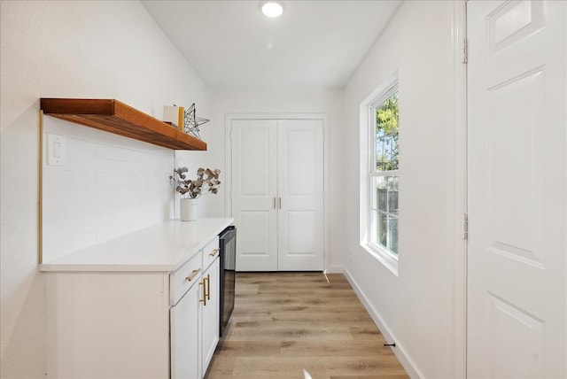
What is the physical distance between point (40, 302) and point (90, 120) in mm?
779

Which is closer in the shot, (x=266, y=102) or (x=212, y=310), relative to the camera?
(x=212, y=310)

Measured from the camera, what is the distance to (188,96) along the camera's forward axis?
2.93 m

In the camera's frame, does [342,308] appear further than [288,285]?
No

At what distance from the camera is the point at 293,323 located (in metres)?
2.46

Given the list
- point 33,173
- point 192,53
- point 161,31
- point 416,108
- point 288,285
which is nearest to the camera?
point 33,173

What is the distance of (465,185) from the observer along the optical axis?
129cm

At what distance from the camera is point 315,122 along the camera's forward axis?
384cm

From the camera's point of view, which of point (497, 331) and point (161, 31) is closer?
point (497, 331)

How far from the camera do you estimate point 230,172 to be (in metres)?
3.83

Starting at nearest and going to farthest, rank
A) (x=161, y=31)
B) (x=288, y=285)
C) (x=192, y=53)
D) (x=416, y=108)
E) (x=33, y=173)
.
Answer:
(x=33, y=173), (x=416, y=108), (x=161, y=31), (x=192, y=53), (x=288, y=285)

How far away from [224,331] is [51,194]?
65.7 inches

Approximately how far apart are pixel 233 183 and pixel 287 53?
1.82 meters

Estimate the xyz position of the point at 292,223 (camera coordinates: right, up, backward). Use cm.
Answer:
(13, -47, -388)

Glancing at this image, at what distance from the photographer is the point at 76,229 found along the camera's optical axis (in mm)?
1334

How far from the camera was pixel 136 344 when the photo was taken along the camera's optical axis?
112 centimetres

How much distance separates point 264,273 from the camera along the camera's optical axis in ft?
12.7

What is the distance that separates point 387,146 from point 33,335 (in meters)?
2.56

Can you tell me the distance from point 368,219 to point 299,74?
1.82 metres

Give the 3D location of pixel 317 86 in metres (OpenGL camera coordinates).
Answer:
(0.45, 1.35, -3.67)

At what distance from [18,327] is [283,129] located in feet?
10.7

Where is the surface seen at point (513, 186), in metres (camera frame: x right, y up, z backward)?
(0.84, 0.01, -1.03)

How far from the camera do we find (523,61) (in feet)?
3.20
